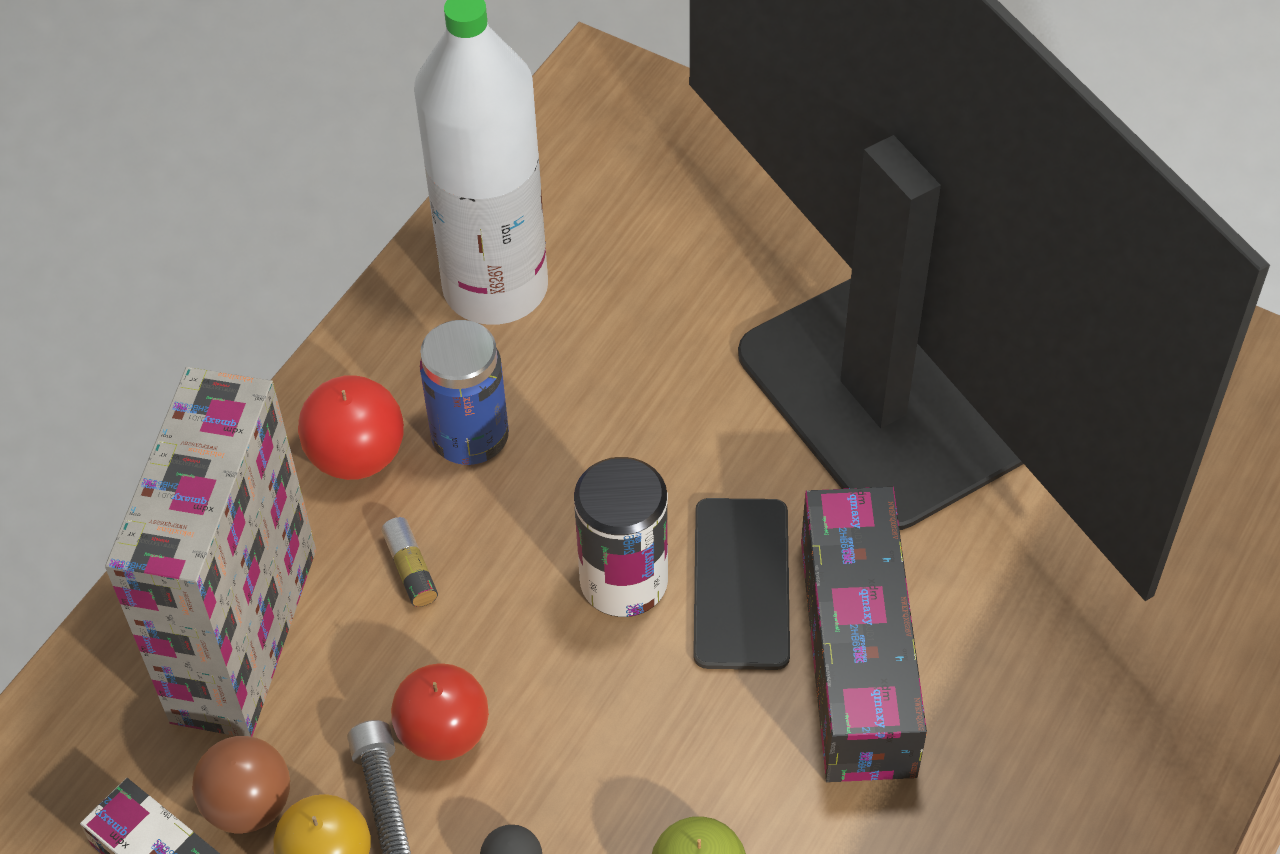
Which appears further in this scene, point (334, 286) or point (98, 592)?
point (334, 286)

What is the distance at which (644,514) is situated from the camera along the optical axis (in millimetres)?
1516

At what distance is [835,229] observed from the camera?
5.457ft

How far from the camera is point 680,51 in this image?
2803 millimetres

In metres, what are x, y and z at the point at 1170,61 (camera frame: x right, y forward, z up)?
(0.681, 2.781, 0.469)

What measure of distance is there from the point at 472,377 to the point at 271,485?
17.9 centimetres

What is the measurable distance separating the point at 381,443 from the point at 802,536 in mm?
325

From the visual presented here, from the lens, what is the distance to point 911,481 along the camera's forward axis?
65.48 inches

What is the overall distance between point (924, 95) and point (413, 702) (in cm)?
54.2

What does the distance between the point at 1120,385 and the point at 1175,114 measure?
1432mm

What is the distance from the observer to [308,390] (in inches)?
68.26

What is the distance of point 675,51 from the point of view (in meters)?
2.804

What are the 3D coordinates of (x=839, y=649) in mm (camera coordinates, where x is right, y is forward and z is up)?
(139, 1508, -155)

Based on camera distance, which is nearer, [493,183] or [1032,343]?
[1032,343]

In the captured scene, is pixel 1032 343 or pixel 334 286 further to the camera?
pixel 334 286

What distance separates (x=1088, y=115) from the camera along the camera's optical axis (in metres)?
1.282

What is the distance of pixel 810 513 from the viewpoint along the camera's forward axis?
5.163 feet
